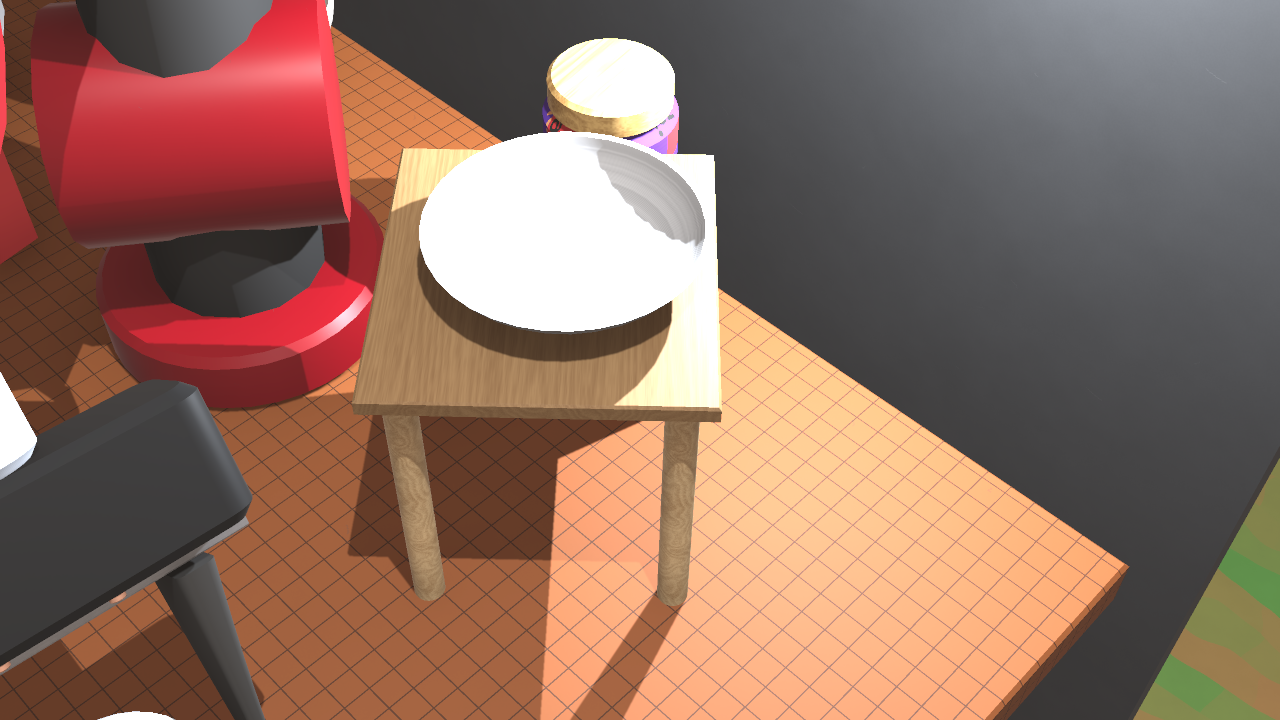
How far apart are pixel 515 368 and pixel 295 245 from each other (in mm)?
197

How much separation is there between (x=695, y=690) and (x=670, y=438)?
0.119 metres

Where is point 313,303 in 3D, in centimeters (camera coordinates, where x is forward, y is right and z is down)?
(67.7, -15.5, -2.7)

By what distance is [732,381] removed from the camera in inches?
27.33

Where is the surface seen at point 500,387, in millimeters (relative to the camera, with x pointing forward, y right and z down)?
(506, -49, 10)

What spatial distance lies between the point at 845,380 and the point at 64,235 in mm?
416

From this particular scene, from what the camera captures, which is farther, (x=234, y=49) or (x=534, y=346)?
(x=234, y=49)

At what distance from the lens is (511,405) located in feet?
1.644

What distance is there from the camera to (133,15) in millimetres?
567

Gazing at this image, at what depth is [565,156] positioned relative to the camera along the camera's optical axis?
568 mm

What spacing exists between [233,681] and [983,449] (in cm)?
56.8

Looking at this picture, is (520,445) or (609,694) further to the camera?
(520,445)

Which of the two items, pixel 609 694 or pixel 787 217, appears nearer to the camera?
pixel 609 694

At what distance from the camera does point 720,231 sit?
956 millimetres

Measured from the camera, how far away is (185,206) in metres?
0.602

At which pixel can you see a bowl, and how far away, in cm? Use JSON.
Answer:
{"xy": [566, 232], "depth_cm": 55.4}

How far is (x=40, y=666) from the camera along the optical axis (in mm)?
584

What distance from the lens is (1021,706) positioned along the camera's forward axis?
100.3 cm
